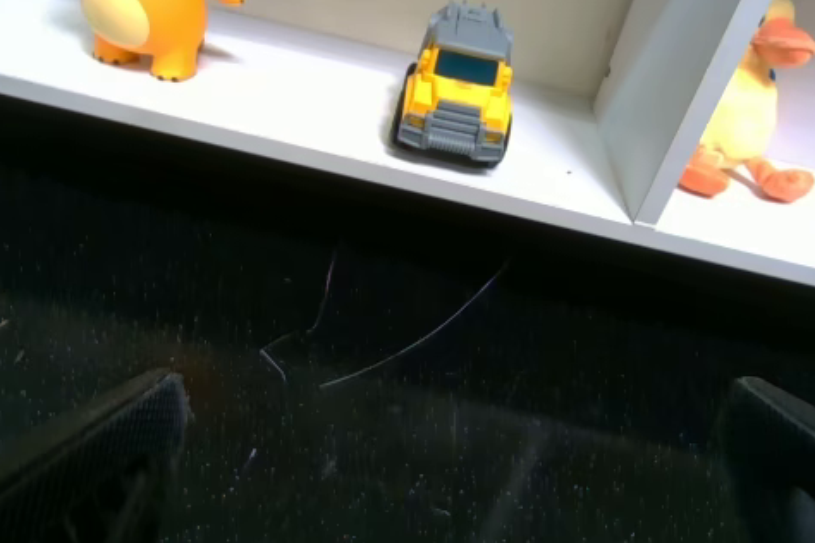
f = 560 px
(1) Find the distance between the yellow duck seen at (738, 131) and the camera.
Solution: around 345 millimeters
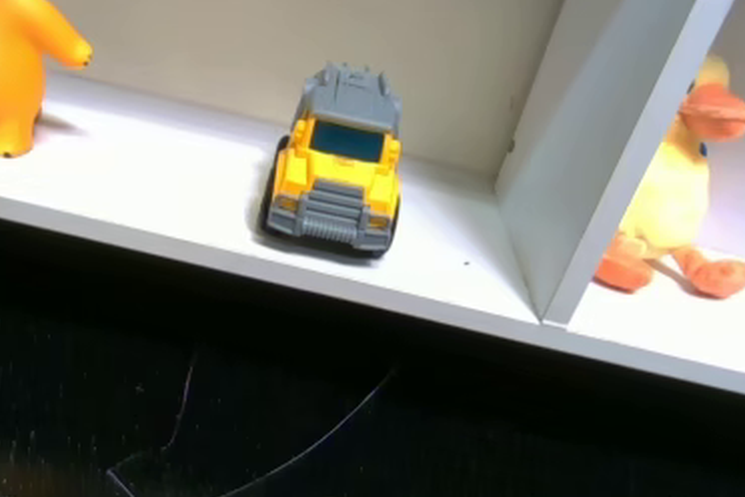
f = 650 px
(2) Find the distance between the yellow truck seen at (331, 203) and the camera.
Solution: around 285 millimeters
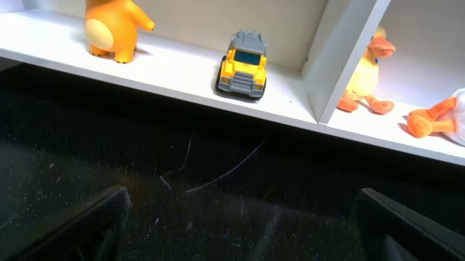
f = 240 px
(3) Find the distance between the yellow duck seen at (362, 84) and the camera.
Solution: around 345 millimeters
